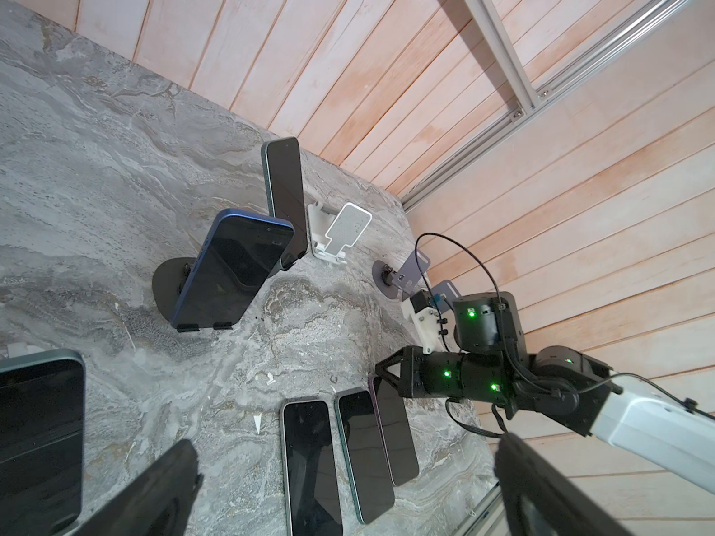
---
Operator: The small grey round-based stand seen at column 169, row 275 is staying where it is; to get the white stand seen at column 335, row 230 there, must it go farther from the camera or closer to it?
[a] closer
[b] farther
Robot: [a] closer
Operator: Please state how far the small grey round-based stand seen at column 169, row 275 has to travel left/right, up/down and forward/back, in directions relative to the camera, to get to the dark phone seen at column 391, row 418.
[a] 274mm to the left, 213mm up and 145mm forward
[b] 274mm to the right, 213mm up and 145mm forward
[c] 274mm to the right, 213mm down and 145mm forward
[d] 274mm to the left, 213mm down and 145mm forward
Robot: [c] 274mm to the right, 213mm down and 145mm forward
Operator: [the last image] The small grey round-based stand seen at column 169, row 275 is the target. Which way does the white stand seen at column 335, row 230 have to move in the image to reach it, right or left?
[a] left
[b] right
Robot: [a] left
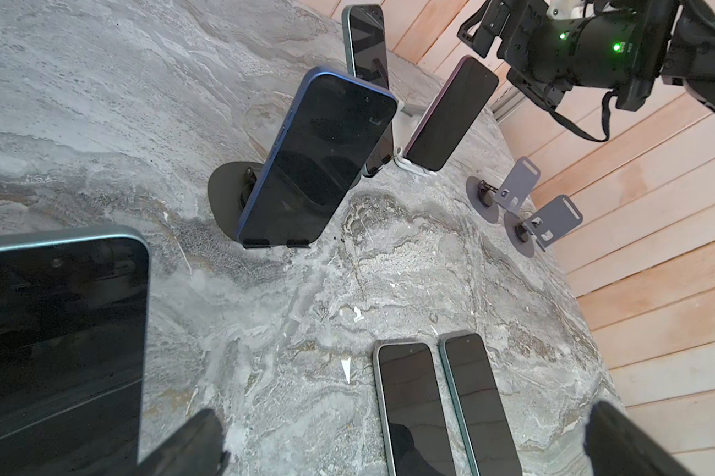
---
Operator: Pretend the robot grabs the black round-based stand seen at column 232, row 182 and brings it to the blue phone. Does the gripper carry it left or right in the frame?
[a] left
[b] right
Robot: [b] right
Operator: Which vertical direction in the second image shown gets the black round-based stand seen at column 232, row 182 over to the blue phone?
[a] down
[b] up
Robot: [b] up
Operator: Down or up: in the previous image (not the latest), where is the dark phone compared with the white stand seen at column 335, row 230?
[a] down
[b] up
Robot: [a] down
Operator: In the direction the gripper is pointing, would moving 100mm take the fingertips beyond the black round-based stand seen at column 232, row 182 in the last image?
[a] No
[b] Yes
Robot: [a] No
